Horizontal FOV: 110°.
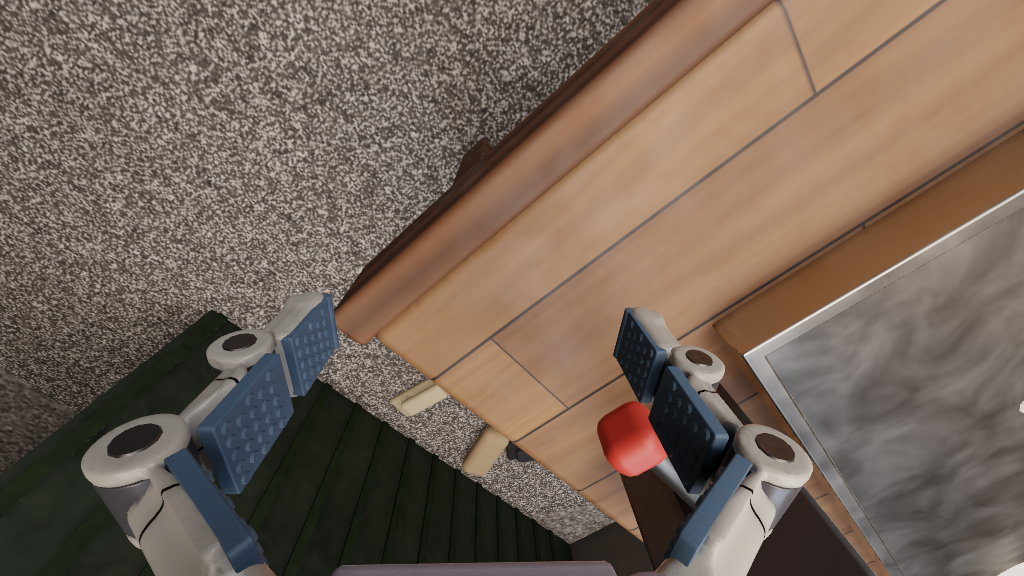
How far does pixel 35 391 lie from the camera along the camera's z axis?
1.081 m

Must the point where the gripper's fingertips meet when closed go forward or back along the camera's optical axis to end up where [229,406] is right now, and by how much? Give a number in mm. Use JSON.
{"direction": "back", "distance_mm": 58}

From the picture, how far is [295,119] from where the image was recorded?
0.793m

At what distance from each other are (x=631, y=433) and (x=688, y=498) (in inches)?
3.41

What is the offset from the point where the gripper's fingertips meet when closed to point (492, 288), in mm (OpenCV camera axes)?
(-1, -14, 87)

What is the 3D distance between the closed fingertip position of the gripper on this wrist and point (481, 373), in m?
0.127

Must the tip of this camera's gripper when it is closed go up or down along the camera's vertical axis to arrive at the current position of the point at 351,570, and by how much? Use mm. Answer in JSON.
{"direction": "down", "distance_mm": 23}

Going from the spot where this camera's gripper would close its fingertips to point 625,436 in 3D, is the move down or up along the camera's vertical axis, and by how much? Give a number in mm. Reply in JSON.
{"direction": "down", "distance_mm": 52}

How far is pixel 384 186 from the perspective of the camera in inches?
34.27

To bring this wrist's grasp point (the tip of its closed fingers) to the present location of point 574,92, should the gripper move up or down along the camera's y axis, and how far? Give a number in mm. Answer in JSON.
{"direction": "up", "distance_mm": 114}

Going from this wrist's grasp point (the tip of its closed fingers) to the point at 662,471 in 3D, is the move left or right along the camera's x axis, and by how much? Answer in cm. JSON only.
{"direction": "right", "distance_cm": 9.2}

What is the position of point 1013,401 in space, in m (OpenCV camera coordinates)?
(0.406, 0.092, 0.295)

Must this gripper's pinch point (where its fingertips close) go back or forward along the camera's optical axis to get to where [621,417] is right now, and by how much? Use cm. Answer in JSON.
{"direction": "forward", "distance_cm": 3.2}

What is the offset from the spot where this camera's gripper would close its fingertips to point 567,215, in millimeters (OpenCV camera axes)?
(43, -55, 68)

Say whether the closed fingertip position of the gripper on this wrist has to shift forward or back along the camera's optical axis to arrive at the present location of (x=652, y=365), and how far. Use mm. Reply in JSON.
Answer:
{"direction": "back", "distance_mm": 23}

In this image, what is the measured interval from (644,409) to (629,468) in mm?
27

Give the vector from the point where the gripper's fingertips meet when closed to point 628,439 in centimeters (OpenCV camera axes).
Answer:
(6.3, 5.3, 2.3)

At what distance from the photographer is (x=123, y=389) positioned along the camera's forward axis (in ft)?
2.425

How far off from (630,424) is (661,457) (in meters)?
0.018

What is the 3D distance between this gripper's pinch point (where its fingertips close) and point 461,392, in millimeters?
142
